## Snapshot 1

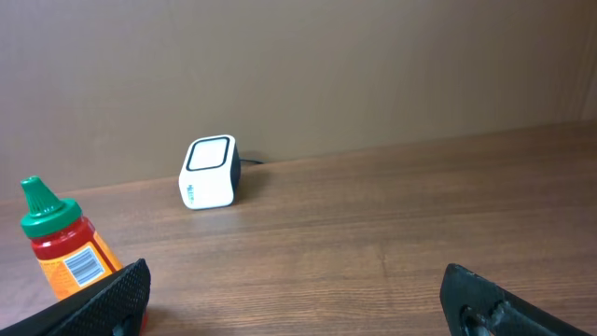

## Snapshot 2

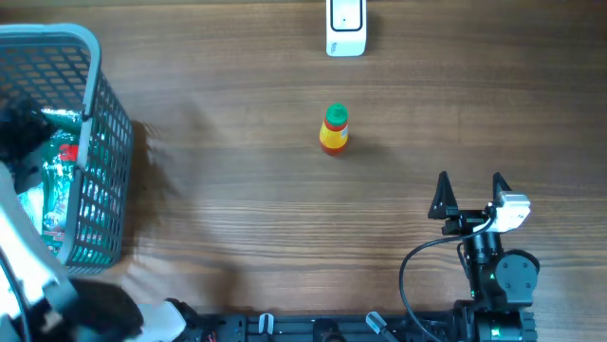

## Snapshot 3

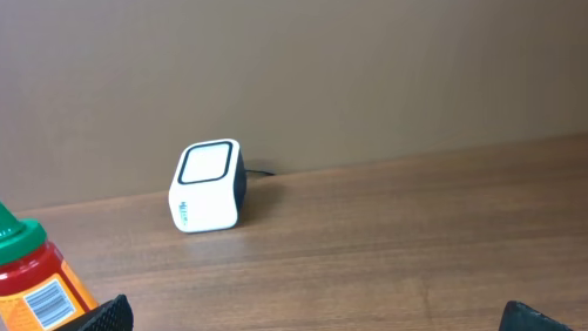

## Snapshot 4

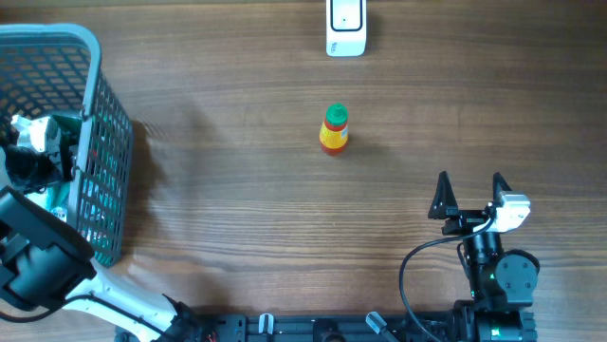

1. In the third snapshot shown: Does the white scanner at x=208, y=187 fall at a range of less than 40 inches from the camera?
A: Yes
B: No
A: Yes
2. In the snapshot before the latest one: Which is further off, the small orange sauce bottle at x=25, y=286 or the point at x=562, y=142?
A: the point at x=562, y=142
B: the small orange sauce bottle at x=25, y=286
A: the point at x=562, y=142
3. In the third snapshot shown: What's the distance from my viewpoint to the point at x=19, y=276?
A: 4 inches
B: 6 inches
B: 6 inches
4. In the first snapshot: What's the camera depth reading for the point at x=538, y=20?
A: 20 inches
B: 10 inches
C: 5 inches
A: 20 inches
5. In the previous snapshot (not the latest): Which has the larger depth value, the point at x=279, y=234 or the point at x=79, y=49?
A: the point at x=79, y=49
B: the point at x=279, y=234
A: the point at x=79, y=49
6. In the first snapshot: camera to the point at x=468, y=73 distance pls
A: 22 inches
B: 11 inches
A: 22 inches
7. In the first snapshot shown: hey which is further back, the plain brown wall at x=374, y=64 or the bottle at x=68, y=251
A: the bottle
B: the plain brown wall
B: the plain brown wall
